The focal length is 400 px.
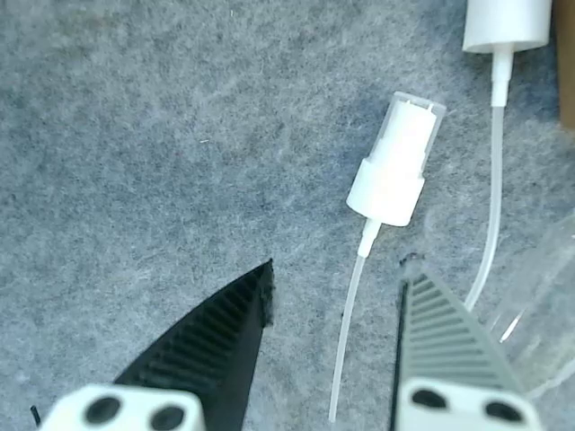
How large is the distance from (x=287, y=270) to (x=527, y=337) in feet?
0.33

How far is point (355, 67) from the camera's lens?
13.9cm

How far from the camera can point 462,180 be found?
0.15 metres

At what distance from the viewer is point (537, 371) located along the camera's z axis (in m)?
0.17

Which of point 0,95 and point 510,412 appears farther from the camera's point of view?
point 0,95

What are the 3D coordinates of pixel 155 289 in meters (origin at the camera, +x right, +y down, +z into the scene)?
(-0.057, 0.032, 0.176)

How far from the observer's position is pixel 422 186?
0.15 metres

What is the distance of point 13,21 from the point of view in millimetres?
145

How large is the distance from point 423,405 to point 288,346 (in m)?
0.11

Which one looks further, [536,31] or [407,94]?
[407,94]

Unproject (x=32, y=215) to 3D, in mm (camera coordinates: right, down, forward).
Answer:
(-106, 0, 170)

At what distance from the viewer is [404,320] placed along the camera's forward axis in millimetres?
101

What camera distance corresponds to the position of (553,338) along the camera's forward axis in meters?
0.16

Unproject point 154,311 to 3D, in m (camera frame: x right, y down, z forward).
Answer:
(-0.058, 0.043, 0.180)

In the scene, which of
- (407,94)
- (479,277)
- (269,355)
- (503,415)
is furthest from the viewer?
(269,355)

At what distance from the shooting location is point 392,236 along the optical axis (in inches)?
6.19

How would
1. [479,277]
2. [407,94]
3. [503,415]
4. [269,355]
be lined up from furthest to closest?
[269,355] → [479,277] → [407,94] → [503,415]

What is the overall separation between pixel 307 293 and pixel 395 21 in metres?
0.11

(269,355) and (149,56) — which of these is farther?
(269,355)

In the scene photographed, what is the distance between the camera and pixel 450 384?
7.8cm

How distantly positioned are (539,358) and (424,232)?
7.5 cm

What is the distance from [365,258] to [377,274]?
1.1cm

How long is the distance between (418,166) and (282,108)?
5.1 centimetres
